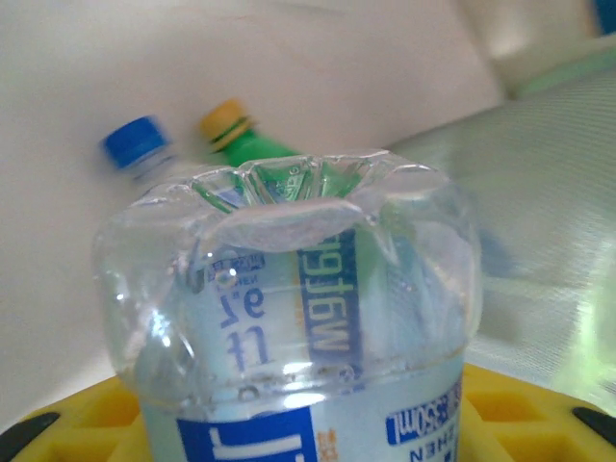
is the camera less than 0.4 m away from the point at column 175, row 22
Reply YES or NO.
Answer: YES
the depth at the point at column 394, row 64 (meters)? Round it. Leave out the unit.
Answer: 0.41
Tell me the distance from the viewpoint to the point at column 57, row 147. (in meters) Round it. Leave out the unit.
Answer: 0.19
How far does the point at column 48, row 369 lie from the point of view of this shot (meters)? Round it. Leave out the unit.
Answer: 0.19
I need to know if the point at column 495, row 109 is closer than 0.15 m to the camera. Reply YES or NO.
Answer: NO
What's the distance between the point at column 495, row 109 and the point at column 548, row 224 (meters)? Round it. Leave out the unit.
Answer: 0.12
Range to the point at column 8, row 110 (meters)? Round it. Leave out the unit.
Answer: 0.18
